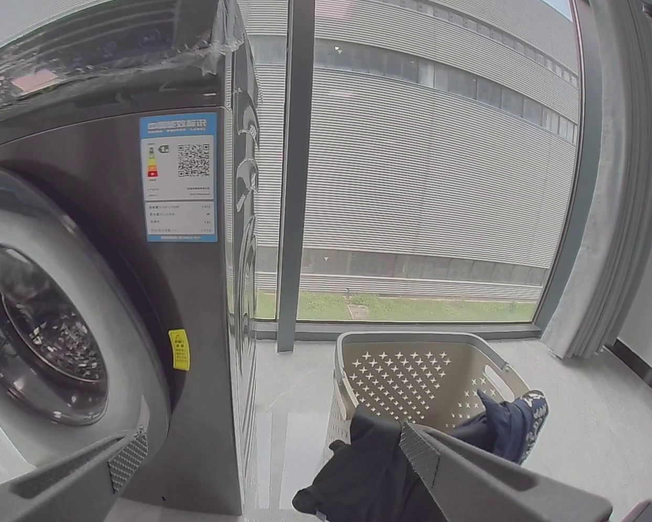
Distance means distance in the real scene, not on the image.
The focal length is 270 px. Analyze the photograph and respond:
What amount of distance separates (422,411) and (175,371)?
0.680m

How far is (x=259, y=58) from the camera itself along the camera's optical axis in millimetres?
779

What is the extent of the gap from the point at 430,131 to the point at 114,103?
1096mm

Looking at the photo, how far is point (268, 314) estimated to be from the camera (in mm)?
1084

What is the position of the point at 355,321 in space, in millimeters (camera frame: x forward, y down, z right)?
(1229, 272, 137)

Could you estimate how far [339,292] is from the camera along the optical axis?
1171mm

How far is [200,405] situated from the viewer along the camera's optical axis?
283 millimetres

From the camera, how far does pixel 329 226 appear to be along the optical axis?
106.9cm

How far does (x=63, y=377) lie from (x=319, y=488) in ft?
1.657

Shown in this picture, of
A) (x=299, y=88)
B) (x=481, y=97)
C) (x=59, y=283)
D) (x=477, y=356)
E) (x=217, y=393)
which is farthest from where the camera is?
(x=481, y=97)

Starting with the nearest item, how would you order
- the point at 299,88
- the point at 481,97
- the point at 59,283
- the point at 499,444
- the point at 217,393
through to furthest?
the point at 59,283 < the point at 217,393 < the point at 499,444 < the point at 299,88 < the point at 481,97

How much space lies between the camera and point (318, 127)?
948 millimetres

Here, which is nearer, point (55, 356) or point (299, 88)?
point (55, 356)

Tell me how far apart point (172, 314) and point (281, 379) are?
0.733m

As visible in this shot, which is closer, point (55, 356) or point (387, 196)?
point (55, 356)

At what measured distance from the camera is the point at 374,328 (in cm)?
120.0

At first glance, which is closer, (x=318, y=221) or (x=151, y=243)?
(x=151, y=243)

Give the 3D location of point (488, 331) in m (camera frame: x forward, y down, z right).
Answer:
(1.309, 0.334, 0.848)

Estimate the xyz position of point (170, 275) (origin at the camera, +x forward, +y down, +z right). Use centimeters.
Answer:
(22.8, 1.1, -14.4)

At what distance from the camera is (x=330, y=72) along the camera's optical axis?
0.890 m

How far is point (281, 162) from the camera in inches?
34.96

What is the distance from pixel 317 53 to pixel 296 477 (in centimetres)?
129.5

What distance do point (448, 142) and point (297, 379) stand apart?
3.525 feet
